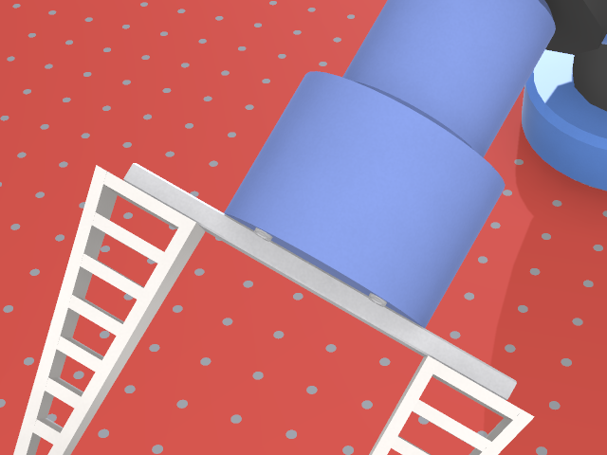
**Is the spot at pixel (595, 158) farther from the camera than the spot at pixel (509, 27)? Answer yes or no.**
Yes

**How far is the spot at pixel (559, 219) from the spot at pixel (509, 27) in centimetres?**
33.8 centimetres

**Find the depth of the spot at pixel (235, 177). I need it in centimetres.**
68.3 centimetres

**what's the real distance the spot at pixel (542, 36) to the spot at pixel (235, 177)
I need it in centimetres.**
36.5 centimetres

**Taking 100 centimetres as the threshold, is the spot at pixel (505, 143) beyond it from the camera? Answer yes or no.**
No

